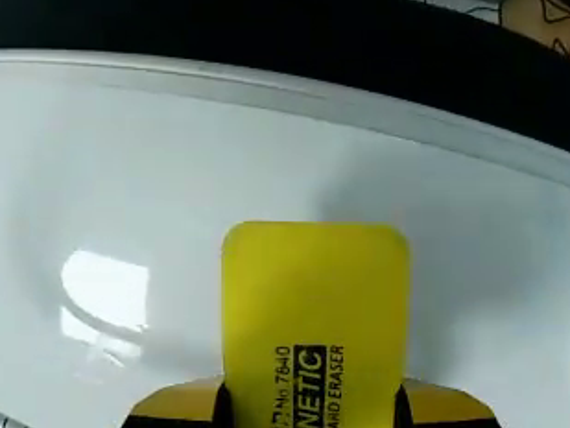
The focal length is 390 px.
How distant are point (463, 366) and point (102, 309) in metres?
0.18

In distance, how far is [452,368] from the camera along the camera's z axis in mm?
166

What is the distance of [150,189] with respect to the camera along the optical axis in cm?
16.8

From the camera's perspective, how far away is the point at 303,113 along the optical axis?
165mm

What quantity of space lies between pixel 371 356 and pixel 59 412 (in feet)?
0.62

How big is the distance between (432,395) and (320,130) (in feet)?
0.38

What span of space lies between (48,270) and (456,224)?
20.0 cm

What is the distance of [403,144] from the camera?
16.4 centimetres

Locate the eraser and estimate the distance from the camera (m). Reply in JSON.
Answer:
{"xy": [316, 375], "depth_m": 0.088}

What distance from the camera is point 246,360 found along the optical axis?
89 mm

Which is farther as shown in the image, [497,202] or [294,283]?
[497,202]

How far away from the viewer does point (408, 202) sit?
165 mm

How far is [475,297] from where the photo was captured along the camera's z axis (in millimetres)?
165

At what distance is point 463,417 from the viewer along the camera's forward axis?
0.07 m

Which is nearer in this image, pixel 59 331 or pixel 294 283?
pixel 294 283

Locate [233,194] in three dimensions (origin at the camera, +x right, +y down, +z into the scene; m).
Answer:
(-0.022, -0.008, 0.167)

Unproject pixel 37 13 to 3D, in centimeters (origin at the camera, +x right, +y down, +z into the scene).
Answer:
(-14.6, -11.5, 17.1)
